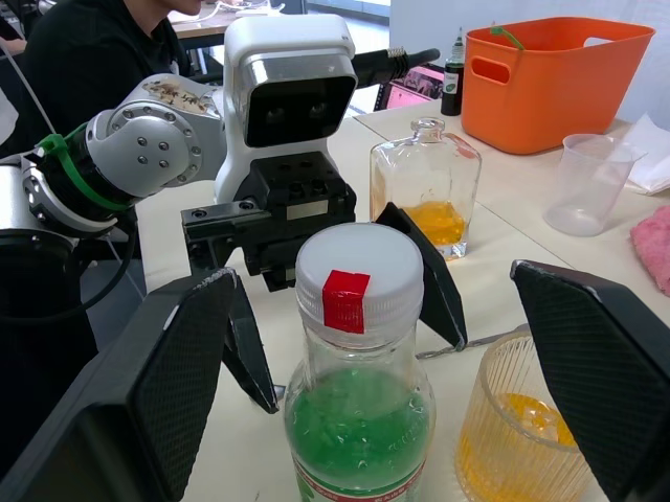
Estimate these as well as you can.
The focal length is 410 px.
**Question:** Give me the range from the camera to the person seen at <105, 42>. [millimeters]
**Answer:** About 824 mm

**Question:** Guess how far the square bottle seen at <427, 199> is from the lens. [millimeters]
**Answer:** About 380 mm

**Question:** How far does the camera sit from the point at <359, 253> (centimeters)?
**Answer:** About 11.9 cm

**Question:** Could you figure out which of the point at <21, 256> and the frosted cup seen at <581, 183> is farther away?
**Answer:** The frosted cup seen at <581, 183>

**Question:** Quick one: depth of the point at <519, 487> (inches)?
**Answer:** About 8.2 in

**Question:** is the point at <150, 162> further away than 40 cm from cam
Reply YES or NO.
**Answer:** NO

